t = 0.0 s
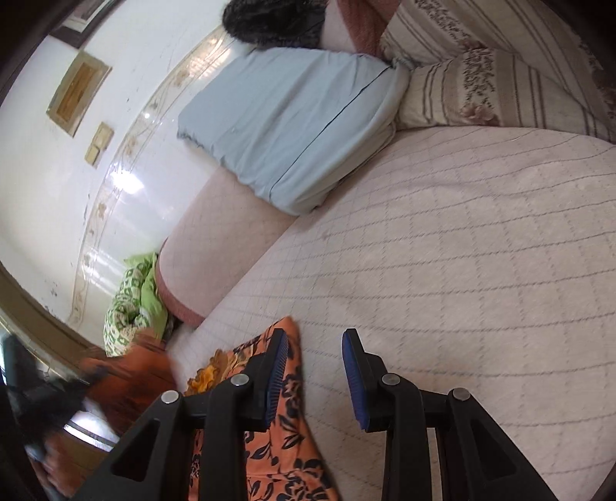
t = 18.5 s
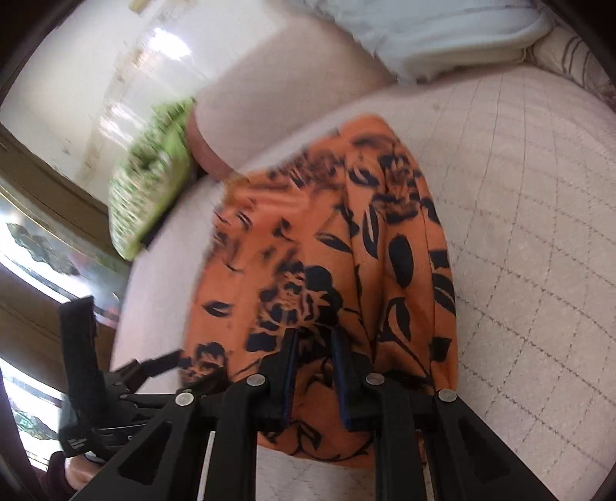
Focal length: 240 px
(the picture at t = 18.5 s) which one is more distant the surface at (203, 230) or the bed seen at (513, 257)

The surface at (203, 230) is farther.

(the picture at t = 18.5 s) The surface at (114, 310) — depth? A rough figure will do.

Estimated at 32 inches.

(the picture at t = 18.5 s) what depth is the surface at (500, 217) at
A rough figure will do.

Around 5 inches.

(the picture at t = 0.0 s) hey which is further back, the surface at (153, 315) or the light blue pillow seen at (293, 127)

The surface at (153, 315).

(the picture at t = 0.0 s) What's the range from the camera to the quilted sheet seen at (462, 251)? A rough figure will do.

7 inches from the camera.

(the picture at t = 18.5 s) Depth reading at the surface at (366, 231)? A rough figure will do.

It's about 5 inches away.

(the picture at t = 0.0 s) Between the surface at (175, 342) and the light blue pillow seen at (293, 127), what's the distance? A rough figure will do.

It comes to 28 inches.

